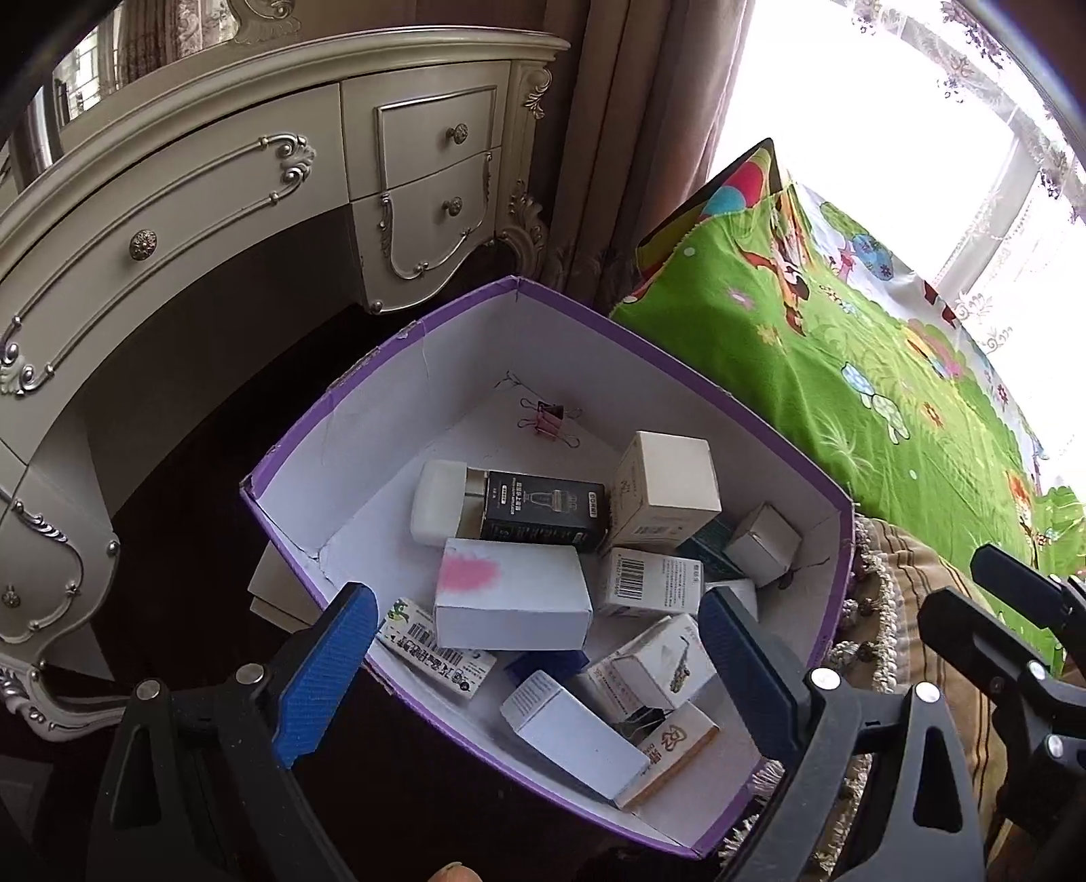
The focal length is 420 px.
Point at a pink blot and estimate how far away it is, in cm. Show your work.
Position in the image: (461, 570)
Edge pixels: (440, 568), (496, 579)
Span in the image = √((496 - 440)² + (579 - 568)²) = 57 px
Actual span ≈ 3.4 cm
Distance = focal length · actual span / span in the image = 420 · 3.4 / 57 = 25.1 cm
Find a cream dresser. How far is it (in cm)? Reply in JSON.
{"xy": [413, 127], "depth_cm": 33.1}
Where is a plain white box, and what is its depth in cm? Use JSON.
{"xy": [541, 712], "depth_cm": 19.2}
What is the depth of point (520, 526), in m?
0.267
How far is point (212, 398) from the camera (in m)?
0.770
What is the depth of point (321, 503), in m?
0.252
